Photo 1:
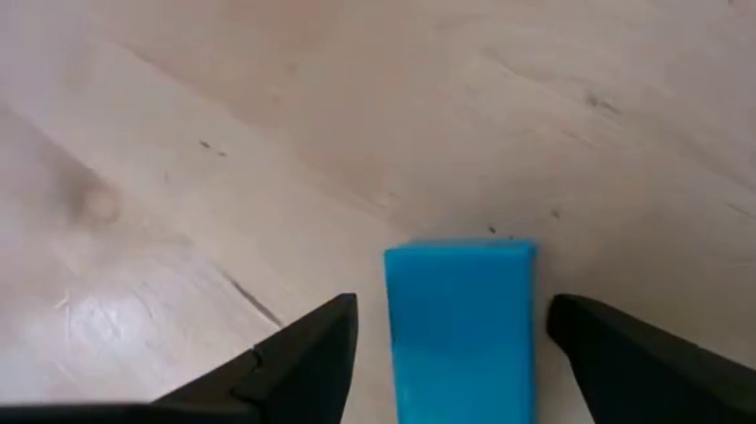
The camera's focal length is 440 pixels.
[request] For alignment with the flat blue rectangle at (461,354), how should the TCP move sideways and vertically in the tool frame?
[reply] Left 0.3cm and down 0.0cm.
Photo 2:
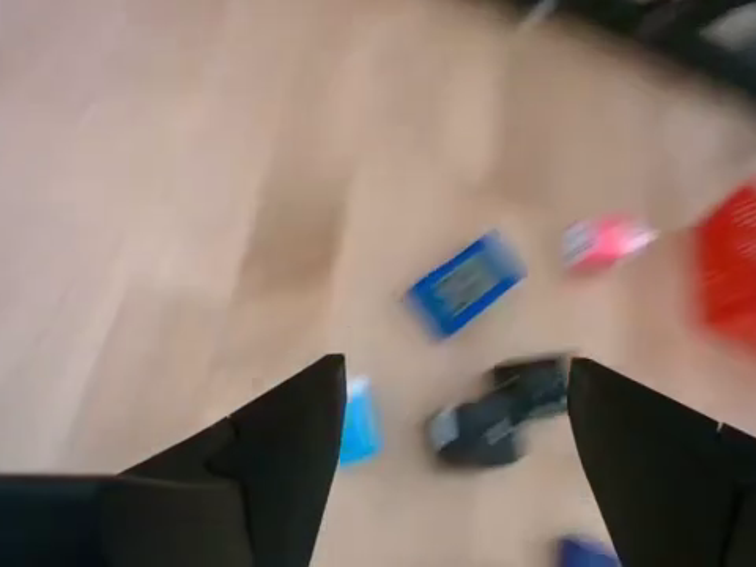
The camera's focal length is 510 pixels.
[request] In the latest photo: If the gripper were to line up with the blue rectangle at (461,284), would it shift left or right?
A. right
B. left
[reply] A. right
